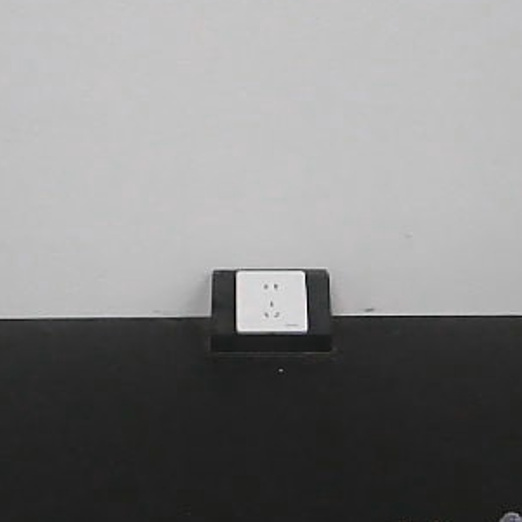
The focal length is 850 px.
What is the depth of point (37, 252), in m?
1.06
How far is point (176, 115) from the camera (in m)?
1.00
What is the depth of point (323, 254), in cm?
107.4
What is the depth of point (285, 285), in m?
1.05
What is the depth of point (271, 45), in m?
0.96
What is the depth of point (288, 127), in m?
1.01
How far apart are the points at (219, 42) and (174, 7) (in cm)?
6.2
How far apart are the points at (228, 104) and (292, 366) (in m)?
0.32
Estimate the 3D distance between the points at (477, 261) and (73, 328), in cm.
52.1
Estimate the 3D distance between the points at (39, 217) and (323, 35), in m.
0.40
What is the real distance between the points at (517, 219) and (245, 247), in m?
0.34
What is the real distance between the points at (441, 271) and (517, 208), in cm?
12.0
